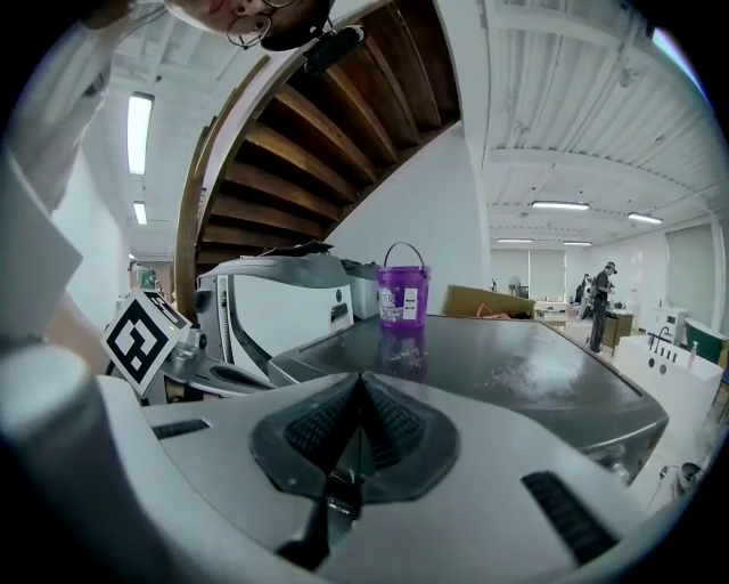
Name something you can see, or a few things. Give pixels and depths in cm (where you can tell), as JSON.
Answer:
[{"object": "wooden staircase", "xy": [330, 127]}, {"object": "white machine", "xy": [285, 310], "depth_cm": 49.7}, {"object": "purple bucket", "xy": [402, 300], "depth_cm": 45.1}]

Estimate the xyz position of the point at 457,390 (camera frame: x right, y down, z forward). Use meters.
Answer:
(0.117, 0.129, 0.184)

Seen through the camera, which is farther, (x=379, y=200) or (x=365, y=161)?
(x=379, y=200)

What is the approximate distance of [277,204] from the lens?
4.219 ft

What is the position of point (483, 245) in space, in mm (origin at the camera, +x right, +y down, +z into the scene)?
(997, -365, 1260)

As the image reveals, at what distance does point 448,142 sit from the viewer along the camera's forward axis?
4.012 feet

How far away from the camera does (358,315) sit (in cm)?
119.2

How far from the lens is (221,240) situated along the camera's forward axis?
1.14m

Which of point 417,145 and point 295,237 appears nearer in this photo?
point 417,145

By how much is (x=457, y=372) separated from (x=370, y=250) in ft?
5.06

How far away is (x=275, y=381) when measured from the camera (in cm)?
24.6

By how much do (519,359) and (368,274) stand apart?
104.6cm

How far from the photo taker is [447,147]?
1238mm

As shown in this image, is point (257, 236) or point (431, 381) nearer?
point (431, 381)

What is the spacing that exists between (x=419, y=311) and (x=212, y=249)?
1.76 meters

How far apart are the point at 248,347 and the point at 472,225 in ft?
5.51

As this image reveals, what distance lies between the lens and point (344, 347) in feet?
1.12

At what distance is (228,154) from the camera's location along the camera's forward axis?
64.9cm
